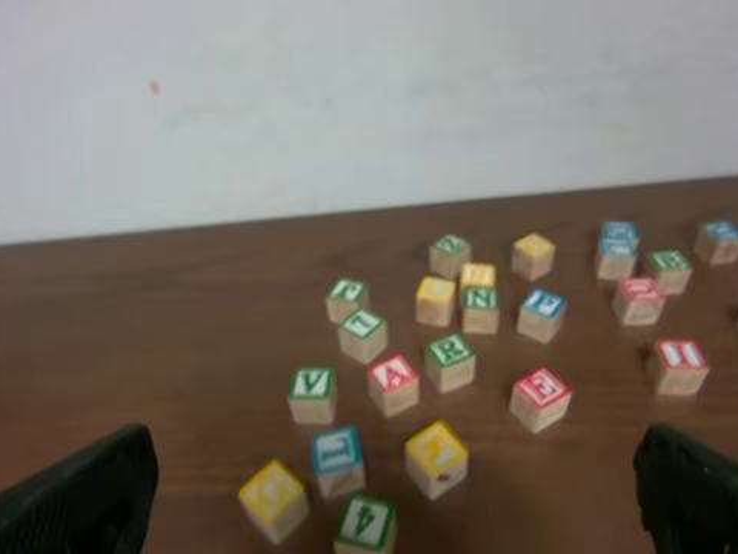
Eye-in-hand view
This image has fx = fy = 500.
(1) how far away is the point at 269,317 from the point at 545,476
(in centimetres)
Solution: Straight line: 27.5 cm.
(2) Based on this photo, what's the distance between the point at 259,493 and the point at 681,516? (in centimetres)
Solution: Somewhere around 27.9 cm.
(3) i need the depth for the point at 475,63
(in centimetres)
Solution: The depth is 52.2 cm.
(4) Out of the point at 269,317 and the point at 681,516, which one is the farther away?
Solution: The point at 269,317, by depth.
(5) Camera-to-point at 259,493 range? (in centimetres)
Solution: About 31.0 cm.
(6) camera to the point at 386,320 distance pls
(in centimetres)
Solution: Close to 46.2 cm.
(7) Find out if the point at 728,143 is farther than 100 cm from the camera
Solution: No
(8) Could you tell me how far apart the point at 475,63 and the point at 386,320 really are? (in centimetres)
Solution: The distance is about 28.9 cm.
